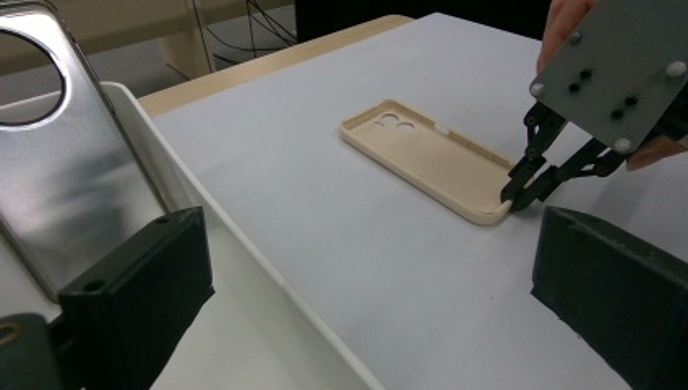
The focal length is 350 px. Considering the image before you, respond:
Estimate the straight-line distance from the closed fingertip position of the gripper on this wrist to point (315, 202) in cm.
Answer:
17.1

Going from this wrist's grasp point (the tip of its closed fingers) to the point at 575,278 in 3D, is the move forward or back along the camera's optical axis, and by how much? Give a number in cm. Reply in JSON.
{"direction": "back", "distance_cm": 3.3}

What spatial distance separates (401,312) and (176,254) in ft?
0.542

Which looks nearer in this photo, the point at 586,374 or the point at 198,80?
the point at 586,374

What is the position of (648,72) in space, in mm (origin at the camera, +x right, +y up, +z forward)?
(132, 53, 152)

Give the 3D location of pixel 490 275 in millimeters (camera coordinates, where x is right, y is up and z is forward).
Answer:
(98, -53, 234)

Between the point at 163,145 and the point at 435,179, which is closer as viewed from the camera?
the point at 163,145

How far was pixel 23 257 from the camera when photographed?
19.9cm

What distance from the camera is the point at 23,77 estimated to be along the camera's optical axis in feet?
6.192

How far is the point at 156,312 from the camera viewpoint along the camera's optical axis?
0.071m

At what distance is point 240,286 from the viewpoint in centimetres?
18.8

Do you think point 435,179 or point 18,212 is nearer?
point 18,212

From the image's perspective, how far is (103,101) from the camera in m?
0.219

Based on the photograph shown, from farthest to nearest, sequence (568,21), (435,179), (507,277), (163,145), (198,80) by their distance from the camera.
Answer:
(198,80), (435,179), (507,277), (568,21), (163,145)

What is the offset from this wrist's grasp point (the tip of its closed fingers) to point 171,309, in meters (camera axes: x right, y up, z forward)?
(-0.047, -0.017, -0.038)

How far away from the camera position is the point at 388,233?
0.259 m

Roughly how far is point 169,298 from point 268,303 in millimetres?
77

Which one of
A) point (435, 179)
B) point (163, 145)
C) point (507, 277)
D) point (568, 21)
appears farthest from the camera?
point (435, 179)

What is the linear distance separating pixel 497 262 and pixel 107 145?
267 mm

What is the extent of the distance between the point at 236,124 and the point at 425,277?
24.5 centimetres

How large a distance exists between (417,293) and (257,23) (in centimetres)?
203.6

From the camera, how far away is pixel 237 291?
0.685ft

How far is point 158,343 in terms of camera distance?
0.071 metres

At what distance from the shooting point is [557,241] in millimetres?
85

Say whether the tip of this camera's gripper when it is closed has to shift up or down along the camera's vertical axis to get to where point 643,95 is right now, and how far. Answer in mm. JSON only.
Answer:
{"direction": "up", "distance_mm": 52}

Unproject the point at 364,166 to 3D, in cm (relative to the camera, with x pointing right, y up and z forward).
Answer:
(1.8, 2.6, 31.4)

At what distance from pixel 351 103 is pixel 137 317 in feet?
1.171
